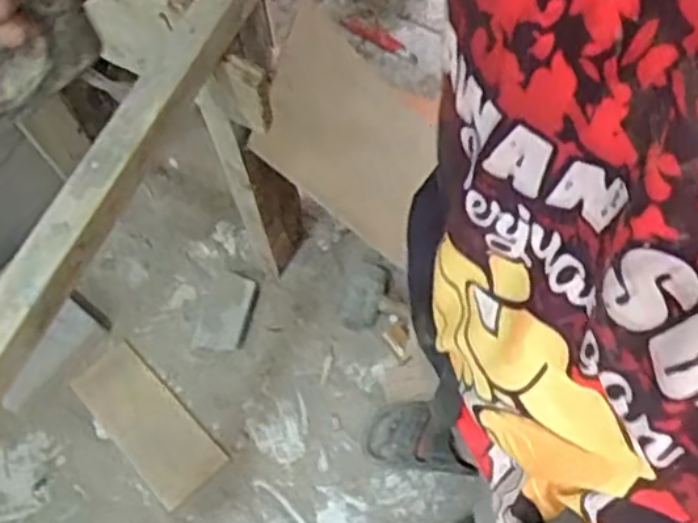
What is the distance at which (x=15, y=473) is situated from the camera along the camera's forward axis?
1.311 metres

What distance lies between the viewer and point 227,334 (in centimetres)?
135.1

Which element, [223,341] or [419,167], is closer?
[419,167]

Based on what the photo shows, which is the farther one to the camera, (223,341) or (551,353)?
(223,341)

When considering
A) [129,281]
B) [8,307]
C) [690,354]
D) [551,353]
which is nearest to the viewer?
[690,354]

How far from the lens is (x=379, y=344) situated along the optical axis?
53.36 inches

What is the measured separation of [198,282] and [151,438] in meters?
0.276

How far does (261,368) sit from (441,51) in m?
0.694

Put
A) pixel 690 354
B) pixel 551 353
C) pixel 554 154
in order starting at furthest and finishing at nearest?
pixel 551 353 > pixel 554 154 > pixel 690 354

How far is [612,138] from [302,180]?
2.658 feet

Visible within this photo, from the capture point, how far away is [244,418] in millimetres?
1337

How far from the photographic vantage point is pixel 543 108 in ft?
0.916

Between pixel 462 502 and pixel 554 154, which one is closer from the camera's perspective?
pixel 554 154

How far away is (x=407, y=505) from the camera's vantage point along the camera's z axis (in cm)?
129.3

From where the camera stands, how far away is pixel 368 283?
1364 mm

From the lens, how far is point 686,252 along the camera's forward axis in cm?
23.7

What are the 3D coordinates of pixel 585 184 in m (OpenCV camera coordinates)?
(0.085, -0.028, 0.287)

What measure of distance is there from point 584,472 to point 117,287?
1.131m

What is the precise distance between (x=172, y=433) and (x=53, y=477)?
20.3 cm

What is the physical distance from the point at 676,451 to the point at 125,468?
116.9cm

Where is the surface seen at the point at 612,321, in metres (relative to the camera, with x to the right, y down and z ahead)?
(0.091, 0.021, 0.276)

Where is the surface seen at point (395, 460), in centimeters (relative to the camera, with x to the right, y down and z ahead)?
(7.6, 32.5, 130.9)

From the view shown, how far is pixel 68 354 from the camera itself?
1350 millimetres
